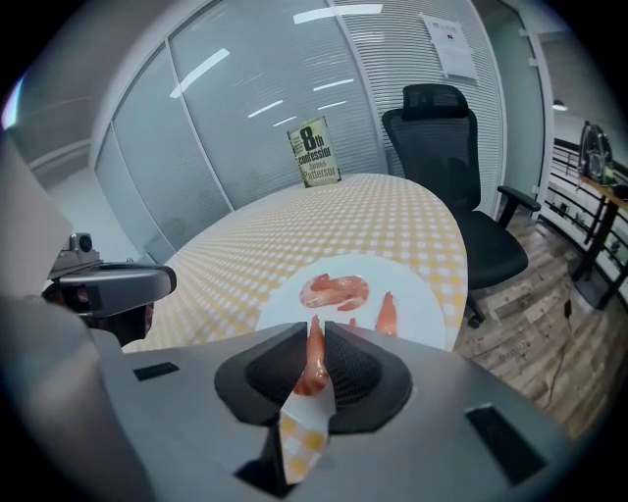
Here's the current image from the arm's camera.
Depth of the plate at (x=424, y=307) from the viewer, in centimeters? Answer in a sentence. Looking through the camera, the plate at (x=424, y=307) is about 9.7 cm away.
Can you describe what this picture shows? A gripper with dark fingertips holds a pinkish shrimp-like item above a white plate with more of them, on a table with an upright book at the far end and a black office chair beside it.
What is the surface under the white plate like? It is a table covered with a yellow and white checked cloth.
